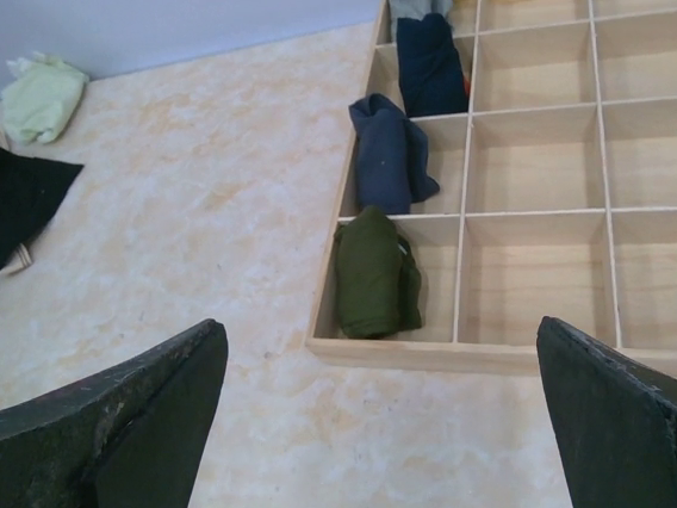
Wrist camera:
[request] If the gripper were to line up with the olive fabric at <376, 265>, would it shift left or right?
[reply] I'd say left.
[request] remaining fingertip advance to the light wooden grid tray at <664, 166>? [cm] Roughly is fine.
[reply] 26 cm from the fingertips.
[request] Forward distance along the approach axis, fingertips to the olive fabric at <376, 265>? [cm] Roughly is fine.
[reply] 17 cm along the approach axis.
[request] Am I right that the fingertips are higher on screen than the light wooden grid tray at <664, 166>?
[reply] No.
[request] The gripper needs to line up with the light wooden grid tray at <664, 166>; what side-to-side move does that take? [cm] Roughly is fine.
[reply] I'd say 23 cm right.
